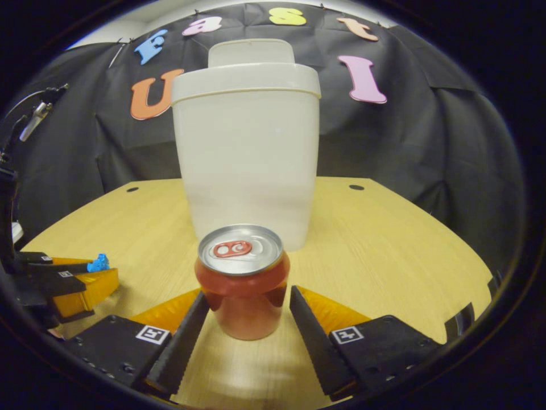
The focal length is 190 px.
(1) Tell me how far into the scene the pop can near column 243, row 281 sits, measured from the camera.
[A] 2 in
[B] 16 in
[C] 4 in
[D] 8 in
Solution: C
(2) depth of the spot at column 334, row 230
[A] 58 in
[B] 13 in
[C] 27 in
Solution: B
(3) Could you estimate how far the lid-raised bin near column 247, row 148 is from the camera?
[A] 3 in
[B] 8 in
[C] 5 in
Solution: B
